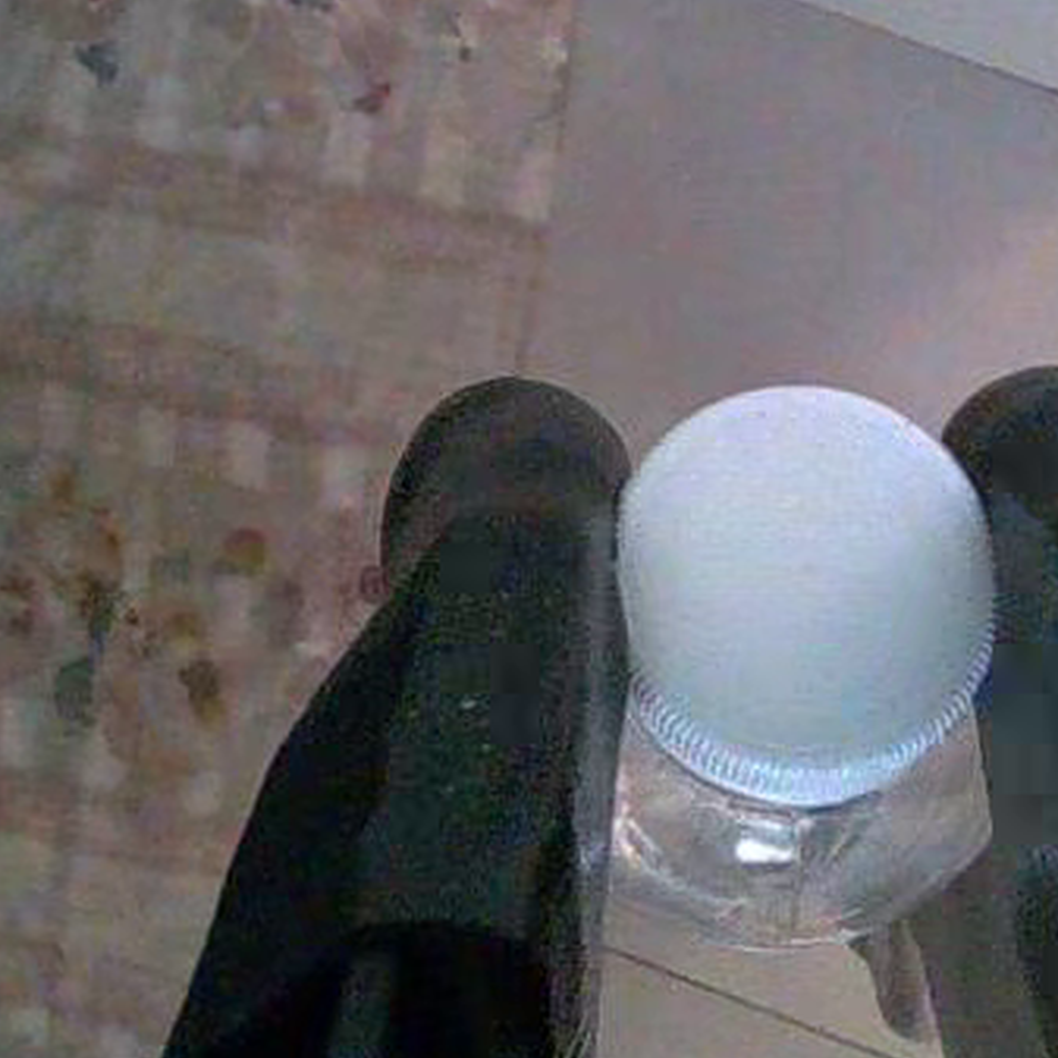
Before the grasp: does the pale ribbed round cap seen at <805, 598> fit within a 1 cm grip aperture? No.
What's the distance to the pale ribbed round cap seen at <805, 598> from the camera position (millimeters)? Roughly 83 mm.
